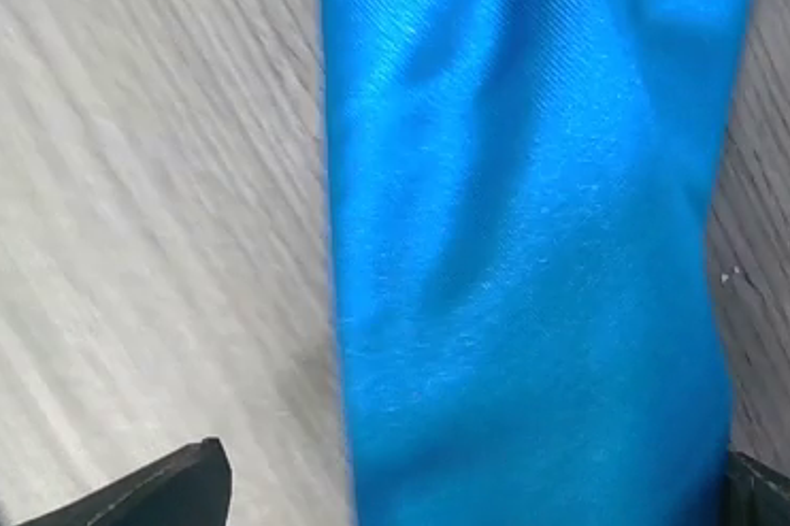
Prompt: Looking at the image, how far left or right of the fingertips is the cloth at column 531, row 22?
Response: Right: 0.5 inches

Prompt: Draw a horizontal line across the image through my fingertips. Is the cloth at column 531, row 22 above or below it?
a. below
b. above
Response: b

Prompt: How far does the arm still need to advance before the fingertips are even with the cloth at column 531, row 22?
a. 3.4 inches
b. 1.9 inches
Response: b

